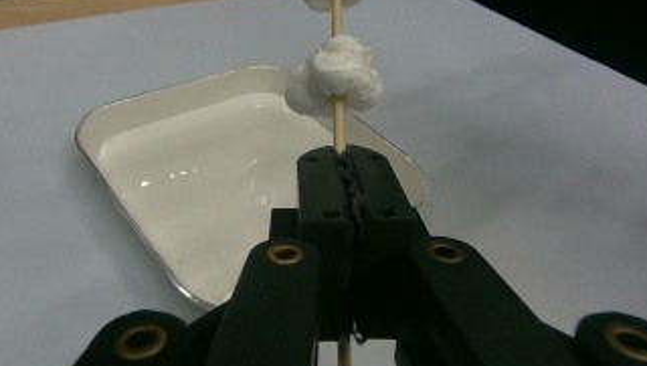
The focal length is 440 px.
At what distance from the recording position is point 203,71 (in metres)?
0.313

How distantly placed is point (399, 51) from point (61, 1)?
1.030ft

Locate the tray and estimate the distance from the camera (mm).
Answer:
(172, 170), 235 mm

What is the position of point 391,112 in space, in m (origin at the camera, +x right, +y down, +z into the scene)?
(0.049, -0.052, 0.323)

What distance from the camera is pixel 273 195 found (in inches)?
9.36

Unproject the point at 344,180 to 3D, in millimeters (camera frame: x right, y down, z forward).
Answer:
(4, 0, 92)

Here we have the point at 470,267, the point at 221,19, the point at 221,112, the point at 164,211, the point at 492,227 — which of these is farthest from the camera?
the point at 221,19

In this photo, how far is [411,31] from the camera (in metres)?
0.435

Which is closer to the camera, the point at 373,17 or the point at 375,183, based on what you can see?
the point at 375,183

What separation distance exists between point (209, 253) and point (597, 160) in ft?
0.957

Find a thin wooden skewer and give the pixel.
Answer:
(336, 120)

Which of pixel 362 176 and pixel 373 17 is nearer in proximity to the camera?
pixel 362 176

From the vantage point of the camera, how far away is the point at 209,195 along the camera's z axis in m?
0.228

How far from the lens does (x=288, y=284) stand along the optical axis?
0.212 ft

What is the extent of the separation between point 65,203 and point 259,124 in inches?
4.77

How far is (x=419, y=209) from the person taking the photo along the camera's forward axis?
25.7 cm

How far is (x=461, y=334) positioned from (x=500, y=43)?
0.461 meters

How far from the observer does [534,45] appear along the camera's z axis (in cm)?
47.1

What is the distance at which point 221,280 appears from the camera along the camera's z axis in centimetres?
19.5
